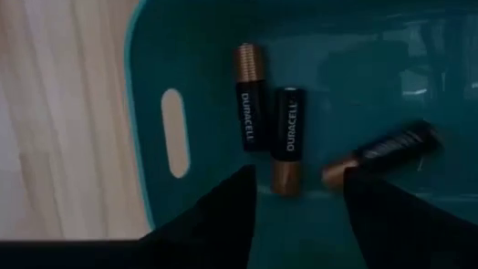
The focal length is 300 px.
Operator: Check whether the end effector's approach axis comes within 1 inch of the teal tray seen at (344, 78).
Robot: Nope.
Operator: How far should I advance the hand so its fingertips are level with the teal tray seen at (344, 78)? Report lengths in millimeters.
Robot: 31 millimeters along the approach axis.
